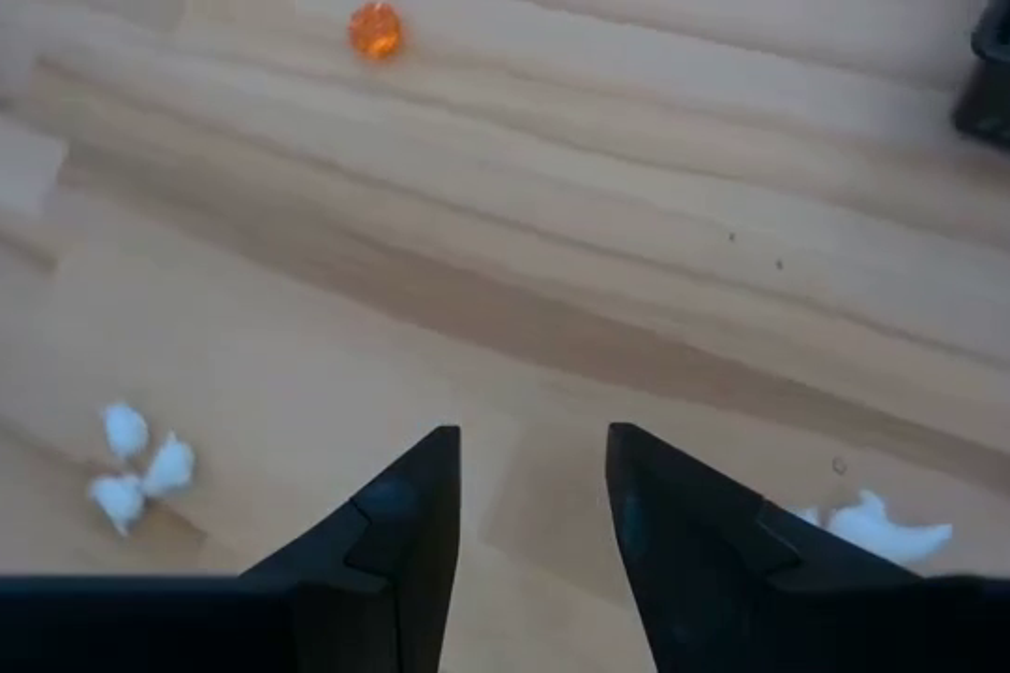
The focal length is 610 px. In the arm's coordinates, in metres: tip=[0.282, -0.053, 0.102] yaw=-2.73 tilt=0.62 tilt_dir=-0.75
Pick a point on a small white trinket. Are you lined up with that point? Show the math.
Small white trinket: at (171, 470)
Spot straight below the gripper: (599, 453)
Offset right in the image ≈ -0.169 m
Offset up in the image ≈ -0.006 m
Image right, in the arm's axes = (cos(yaw), sin(yaw)) = (cos(-2.73), sin(-2.73)) = (-0.916, -0.400)
Image up, in the arm's axes = (-sin(yaw), cos(yaw)) = (0.400, -0.916)
Move = offset right × image right + offset up × image up = -0.169 × (-0.916, -0.400) + (-0.006) × (0.400, -0.916) = (0.152, 0.073) m
Target = tip + move = (0.282, -0.053) + (0.152, 0.073) = (0.434, 0.020) m
Length of the move = √(0.152² + 0.073²) = 0.169 m
Lined up (within 0.02 m)? 0.169 ≥ 0.02, so no
